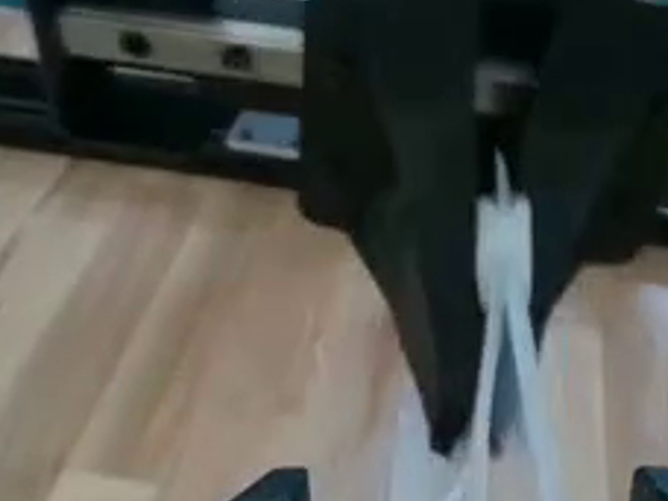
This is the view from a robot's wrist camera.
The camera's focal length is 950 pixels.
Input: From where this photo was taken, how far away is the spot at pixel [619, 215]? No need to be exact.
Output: 0.19 m
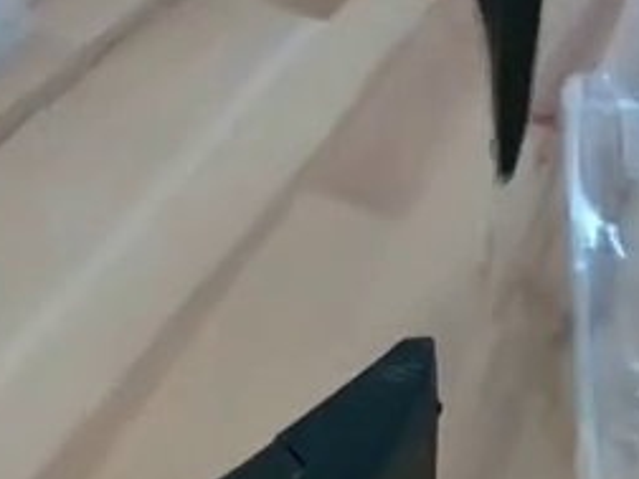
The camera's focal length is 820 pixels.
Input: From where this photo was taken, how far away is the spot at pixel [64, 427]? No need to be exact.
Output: 0.27 m
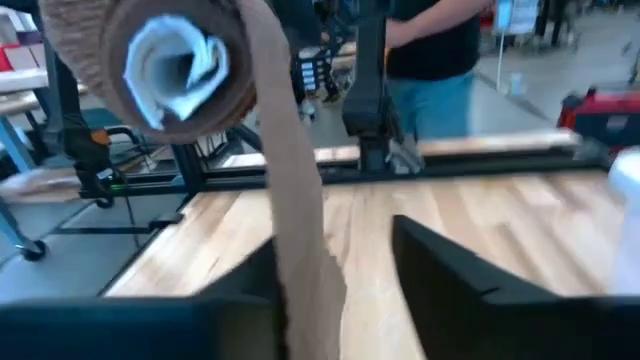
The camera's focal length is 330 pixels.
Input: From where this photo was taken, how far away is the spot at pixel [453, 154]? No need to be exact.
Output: 0.62 m
